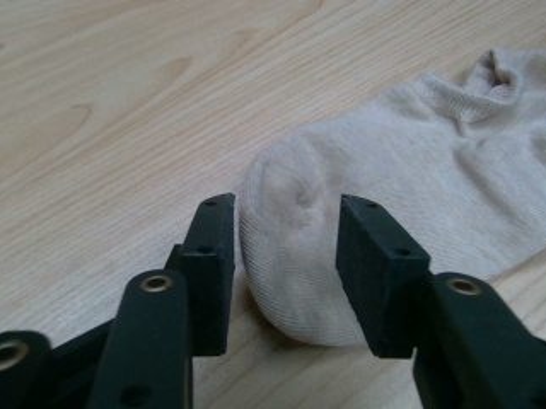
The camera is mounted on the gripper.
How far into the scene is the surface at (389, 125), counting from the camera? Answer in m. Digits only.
0.145

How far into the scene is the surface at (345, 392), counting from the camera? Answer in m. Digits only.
0.106

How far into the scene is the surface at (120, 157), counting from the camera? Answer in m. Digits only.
0.140

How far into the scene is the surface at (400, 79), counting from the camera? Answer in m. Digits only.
0.171

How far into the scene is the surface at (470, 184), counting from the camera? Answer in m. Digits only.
0.129

